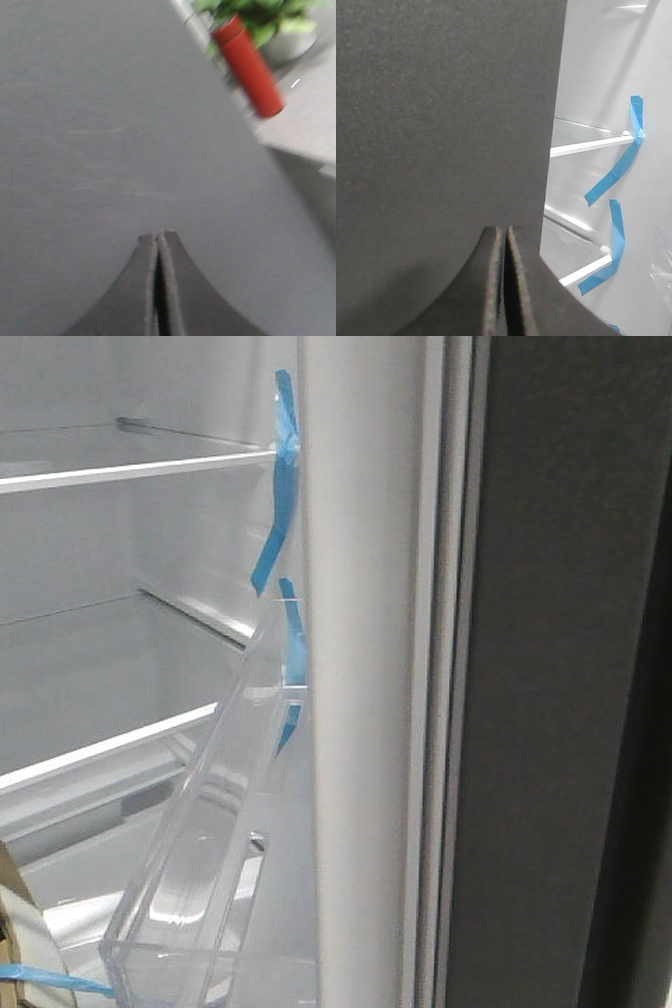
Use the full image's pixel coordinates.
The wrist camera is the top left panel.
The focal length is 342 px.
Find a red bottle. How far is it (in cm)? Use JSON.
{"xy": [250, 67], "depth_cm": 67.7}
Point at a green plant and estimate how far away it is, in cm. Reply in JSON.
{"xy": [262, 13], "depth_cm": 76.9}
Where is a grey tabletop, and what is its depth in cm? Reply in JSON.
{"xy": [331, 119], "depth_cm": 60.4}
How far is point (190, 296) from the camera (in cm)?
7.6
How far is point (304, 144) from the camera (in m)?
0.597
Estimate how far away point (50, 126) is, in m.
0.196
